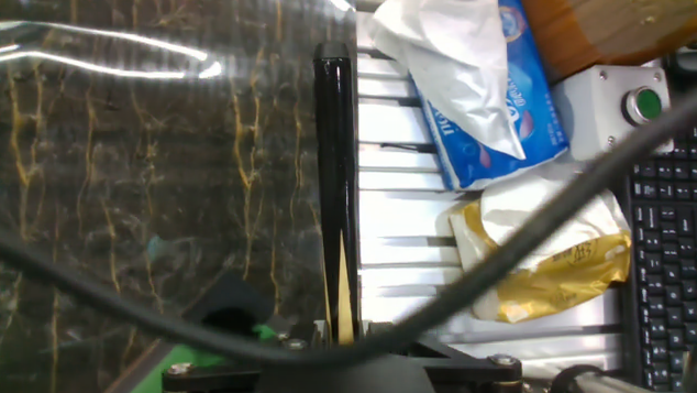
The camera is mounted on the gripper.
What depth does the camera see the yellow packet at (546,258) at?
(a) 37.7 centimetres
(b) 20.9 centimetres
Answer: a
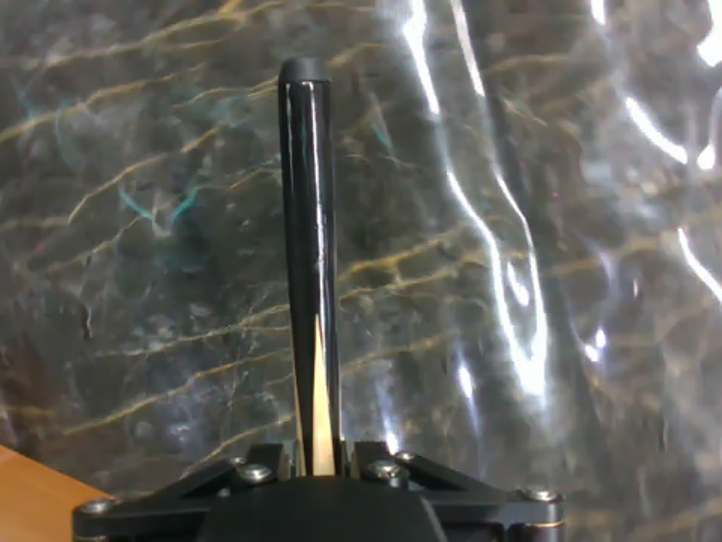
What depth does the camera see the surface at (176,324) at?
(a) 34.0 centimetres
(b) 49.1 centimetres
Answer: a
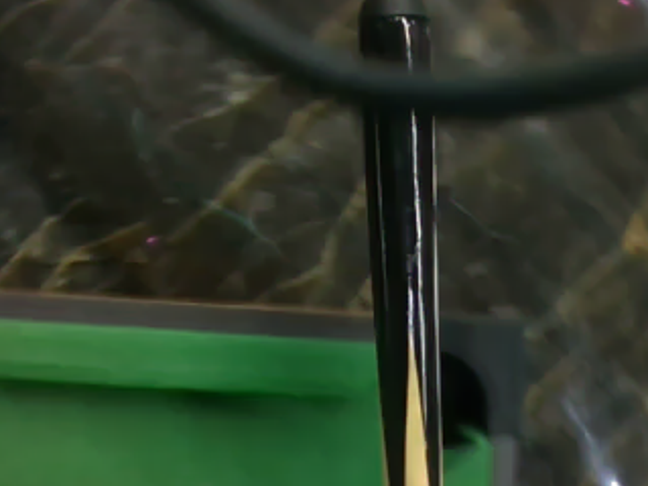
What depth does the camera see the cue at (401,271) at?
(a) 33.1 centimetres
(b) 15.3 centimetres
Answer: b
